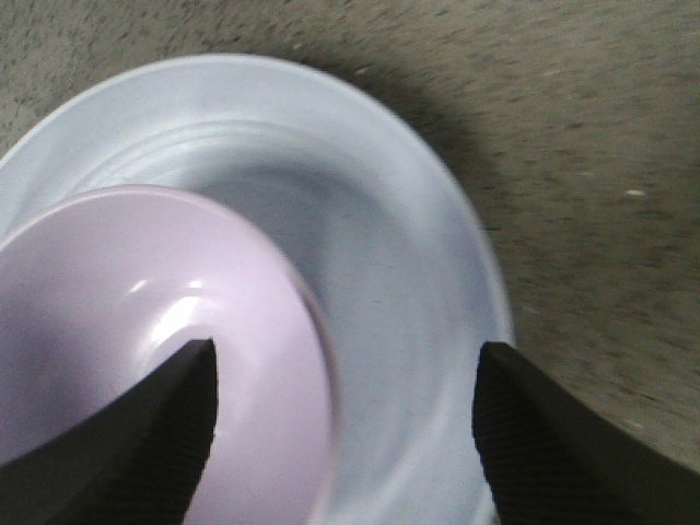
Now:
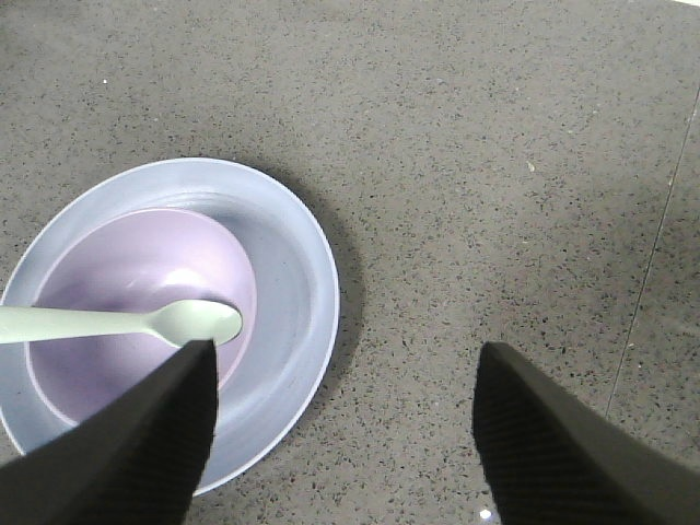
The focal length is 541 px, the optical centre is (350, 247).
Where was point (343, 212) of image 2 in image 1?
[512, 162]
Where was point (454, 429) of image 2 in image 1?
out of view
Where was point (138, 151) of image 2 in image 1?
[133, 35]
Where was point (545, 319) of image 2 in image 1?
out of view
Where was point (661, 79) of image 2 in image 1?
out of view
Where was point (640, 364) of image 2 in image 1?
out of view
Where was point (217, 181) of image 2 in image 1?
[264, 100]
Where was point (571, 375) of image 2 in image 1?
out of view
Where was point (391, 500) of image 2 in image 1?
out of view
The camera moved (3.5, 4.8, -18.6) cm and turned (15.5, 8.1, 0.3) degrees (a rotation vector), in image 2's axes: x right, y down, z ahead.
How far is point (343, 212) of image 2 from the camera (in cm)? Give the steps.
Same point in image 1: (512, 162)
Lens distortion: small
Without the rotation = (512, 162) rotated by (-15.5, -8.1, -0.3) degrees = (430, 309)
Parallax in y = 309 - 212 = 97 px
Pixels from centre = 309 - 247 = 62 px
Depth = (focal length * move down - pixels from centre * move ahead) / parallax = (541 * 4.8 - 62 * (-18.6)) / 97 = (2596.8 - (-1153.2)) / 97 = 3750 / 97 = 38.7 cm
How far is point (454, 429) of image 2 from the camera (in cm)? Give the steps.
Same point in image 1: out of view, so can't triangulate
Depth: about 31.8 cm
